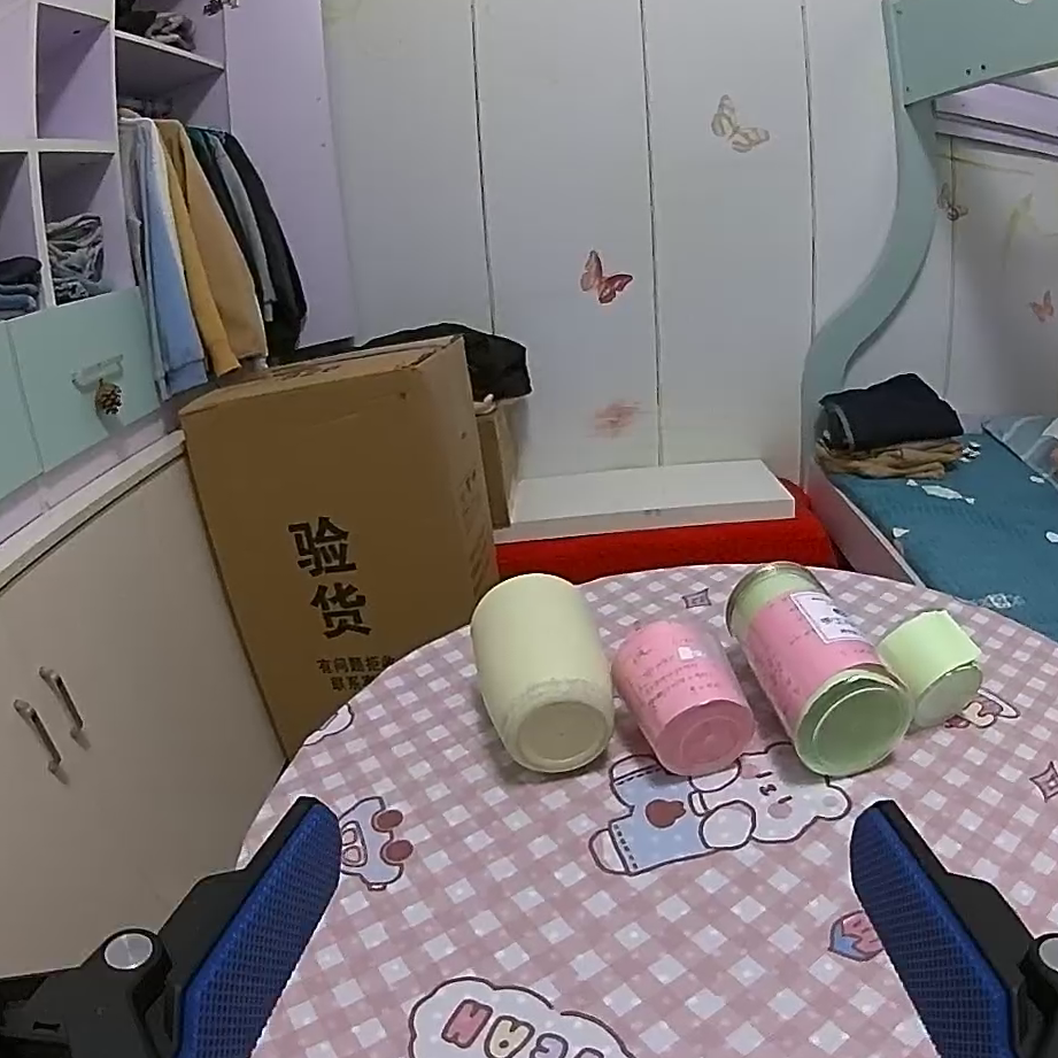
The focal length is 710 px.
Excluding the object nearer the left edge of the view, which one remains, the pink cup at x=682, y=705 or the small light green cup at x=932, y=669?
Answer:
the small light green cup
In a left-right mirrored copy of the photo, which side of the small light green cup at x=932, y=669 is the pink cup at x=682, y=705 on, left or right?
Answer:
right
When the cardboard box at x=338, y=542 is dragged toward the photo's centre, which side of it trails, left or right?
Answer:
left
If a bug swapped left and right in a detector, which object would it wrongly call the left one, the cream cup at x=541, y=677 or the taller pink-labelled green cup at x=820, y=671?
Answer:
the taller pink-labelled green cup
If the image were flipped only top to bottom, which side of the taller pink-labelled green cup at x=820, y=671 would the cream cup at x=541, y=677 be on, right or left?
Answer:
left
